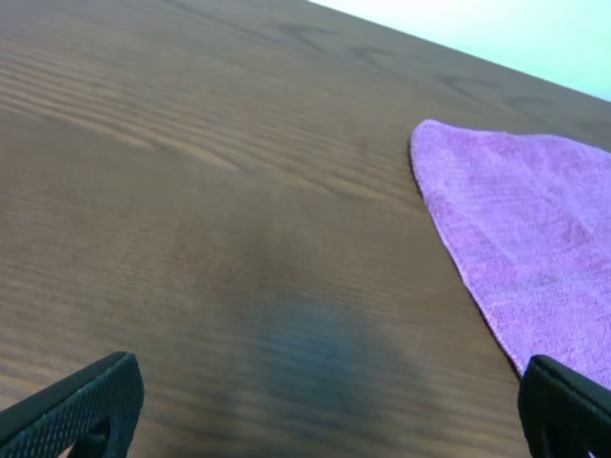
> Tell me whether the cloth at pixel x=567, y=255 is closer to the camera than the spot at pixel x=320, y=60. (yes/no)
yes
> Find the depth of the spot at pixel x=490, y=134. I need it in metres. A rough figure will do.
about 0.42 metres
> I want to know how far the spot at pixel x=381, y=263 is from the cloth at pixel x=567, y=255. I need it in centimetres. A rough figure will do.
about 18 centimetres
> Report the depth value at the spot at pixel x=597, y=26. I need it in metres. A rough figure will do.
about 0.55 metres
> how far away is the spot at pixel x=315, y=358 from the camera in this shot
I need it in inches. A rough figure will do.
about 9 inches
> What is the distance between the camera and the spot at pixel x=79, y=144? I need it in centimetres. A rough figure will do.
about 29 centimetres
